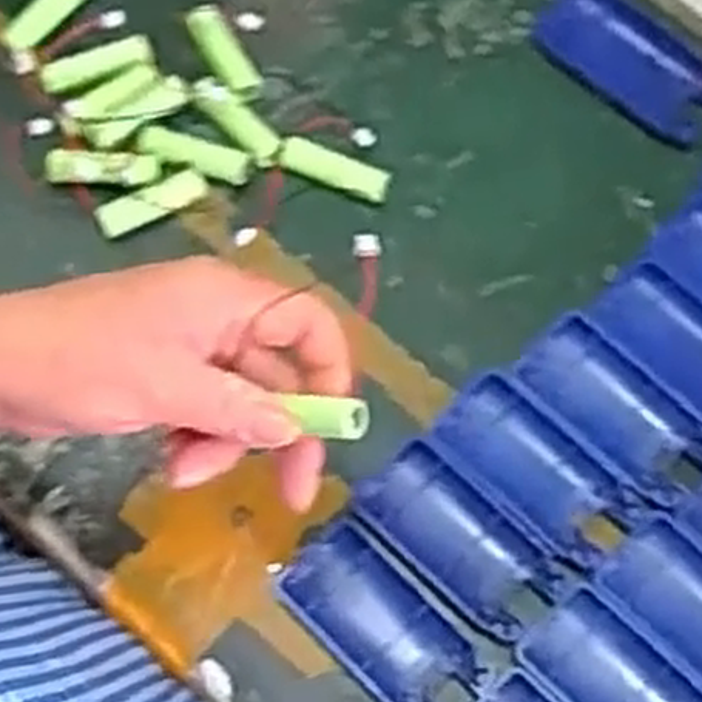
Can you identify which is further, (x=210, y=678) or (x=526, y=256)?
(x=526, y=256)

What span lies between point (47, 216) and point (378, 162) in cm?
15.6

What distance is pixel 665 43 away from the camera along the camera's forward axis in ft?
2.037

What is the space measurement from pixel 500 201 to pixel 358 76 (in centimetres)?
9.4

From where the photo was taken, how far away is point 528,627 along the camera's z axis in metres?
0.510

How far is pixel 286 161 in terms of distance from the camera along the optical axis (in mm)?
595

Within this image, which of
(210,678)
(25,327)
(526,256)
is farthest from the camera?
(526,256)

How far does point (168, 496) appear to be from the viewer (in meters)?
0.544

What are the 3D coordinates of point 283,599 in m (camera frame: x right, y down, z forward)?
(-0.029, 0.106, 0.520)

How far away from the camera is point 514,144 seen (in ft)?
1.991

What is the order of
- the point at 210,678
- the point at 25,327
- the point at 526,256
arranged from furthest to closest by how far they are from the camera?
1. the point at 526,256
2. the point at 210,678
3. the point at 25,327

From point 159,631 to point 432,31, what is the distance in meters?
0.320

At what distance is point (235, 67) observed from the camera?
60.9 centimetres

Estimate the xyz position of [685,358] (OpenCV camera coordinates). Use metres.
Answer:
(0.153, 0.003, 0.558)

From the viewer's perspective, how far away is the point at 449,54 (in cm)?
62.7

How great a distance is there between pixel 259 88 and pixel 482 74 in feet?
0.355

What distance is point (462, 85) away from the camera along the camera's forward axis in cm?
62.0

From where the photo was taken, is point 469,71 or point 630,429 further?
point 469,71

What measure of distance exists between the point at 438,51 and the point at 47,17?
0.187 meters

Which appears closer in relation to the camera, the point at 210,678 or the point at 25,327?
the point at 25,327

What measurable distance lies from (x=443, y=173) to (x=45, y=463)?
0.229 m

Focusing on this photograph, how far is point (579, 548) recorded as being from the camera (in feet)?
1.716

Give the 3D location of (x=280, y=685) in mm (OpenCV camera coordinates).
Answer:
(-30, 142, 514)
